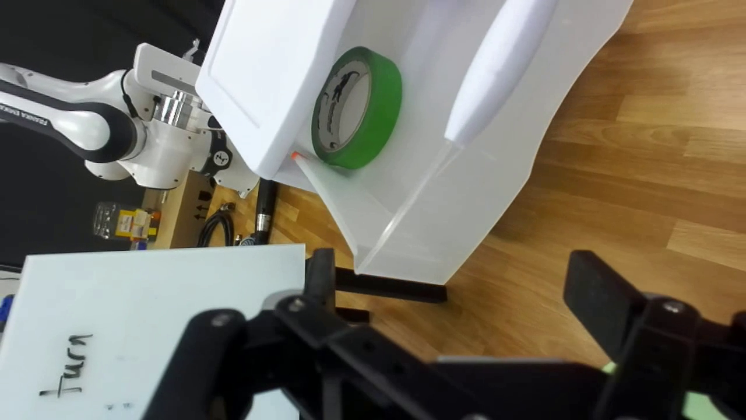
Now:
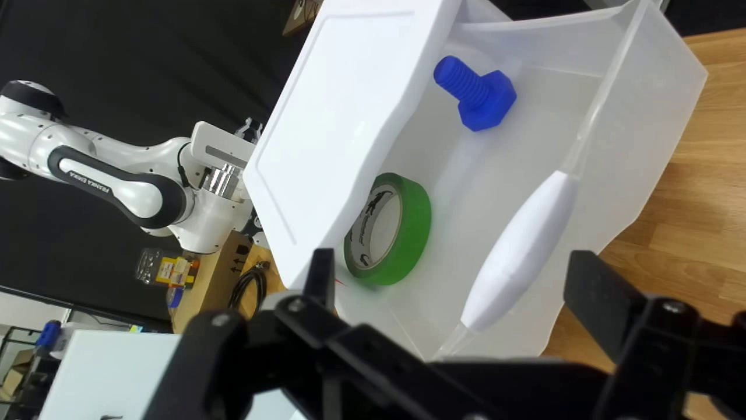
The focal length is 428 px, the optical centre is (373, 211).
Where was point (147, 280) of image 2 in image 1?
[106, 235]
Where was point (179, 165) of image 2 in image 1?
[124, 94]
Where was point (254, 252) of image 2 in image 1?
[218, 197]
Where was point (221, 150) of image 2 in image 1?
[169, 75]
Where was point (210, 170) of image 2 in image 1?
[159, 99]
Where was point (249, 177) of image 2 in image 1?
[202, 86]
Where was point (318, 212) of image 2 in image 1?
[281, 89]
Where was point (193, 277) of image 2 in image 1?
[156, 229]
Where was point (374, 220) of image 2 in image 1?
[341, 106]
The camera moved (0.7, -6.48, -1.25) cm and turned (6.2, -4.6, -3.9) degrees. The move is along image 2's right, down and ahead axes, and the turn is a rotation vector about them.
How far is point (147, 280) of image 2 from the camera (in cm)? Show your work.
Same point in image 1: (106, 235)
Lens distortion: small
Corrected for the turn = (106, 235) rotated by (-6.2, 4.6, 3.9) degrees = (147, 263)
Shift in y = 263 − 280 = -17 px
Pixels from centre = 263 − 211 = 52 px
Depth = (focal length × move down − pixels from centre × move ahead) ÷ shift = (428 × (-6.48) − 52 × (-1.25)) ÷ (-17) = (-2773.44 − (-65)) ÷ (-17) = -2708.44 ÷ (-17) = 159.3 cm
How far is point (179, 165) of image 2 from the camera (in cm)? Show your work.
Same point in image 1: (124, 94)
Lens distortion: small
Corrected for the turn = (124, 94) rotated by (-6.2, 4.6, 3.9) degrees = (180, 132)
Shift in y = 132 − 165 = -33 px
Pixels from centre = 132 − 211 = -79 px
Depth = (focal length × move down − pixels from centre × move ahead) ÷ shift = (428 × (-6.48) − (-79) × (-1.25)) ÷ (-33) = (-2773.44 − 98.75) ÷ (-33) = -2872.19 ÷ (-33) = 87.0 cm
